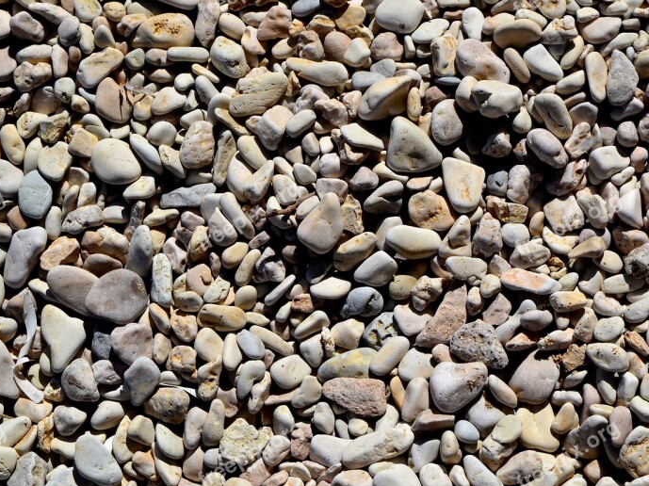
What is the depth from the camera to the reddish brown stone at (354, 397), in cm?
88.2
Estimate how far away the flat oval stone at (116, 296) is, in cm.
89.9
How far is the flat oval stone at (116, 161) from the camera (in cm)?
92.1
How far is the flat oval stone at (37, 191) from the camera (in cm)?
93.0
